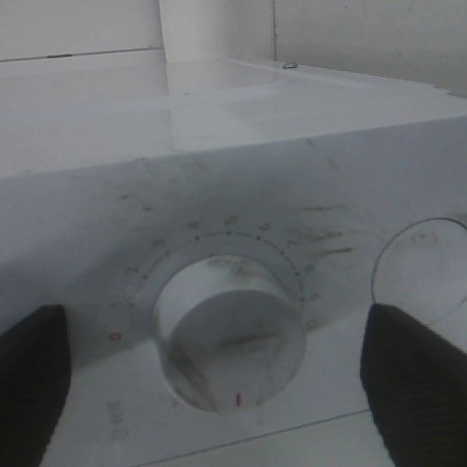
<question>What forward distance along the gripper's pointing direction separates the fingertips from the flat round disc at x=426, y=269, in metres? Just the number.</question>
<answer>0.026</answer>
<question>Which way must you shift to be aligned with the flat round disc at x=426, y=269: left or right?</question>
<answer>right</answer>
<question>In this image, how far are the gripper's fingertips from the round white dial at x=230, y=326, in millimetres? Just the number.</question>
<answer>7</answer>
